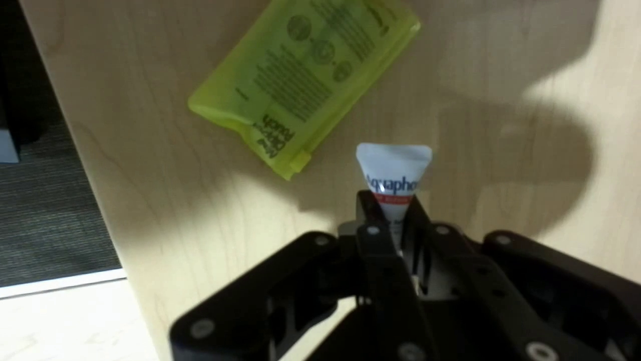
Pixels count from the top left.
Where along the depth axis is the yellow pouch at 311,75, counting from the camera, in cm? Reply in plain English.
The yellow pouch at 311,75 has a depth from the camera of 15.9cm.

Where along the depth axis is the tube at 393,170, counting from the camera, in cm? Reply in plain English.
The tube at 393,170 has a depth from the camera of 15.1cm.

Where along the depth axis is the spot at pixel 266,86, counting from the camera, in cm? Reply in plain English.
The spot at pixel 266,86 has a depth from the camera of 15.7cm.

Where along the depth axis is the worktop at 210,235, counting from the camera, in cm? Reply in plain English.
The worktop at 210,235 has a depth from the camera of 20.0cm.

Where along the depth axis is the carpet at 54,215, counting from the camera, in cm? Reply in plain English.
The carpet at 54,215 has a depth from the camera of 92.3cm.

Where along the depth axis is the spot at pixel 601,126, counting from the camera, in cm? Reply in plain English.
The spot at pixel 601,126 has a depth from the camera of 22.3cm.

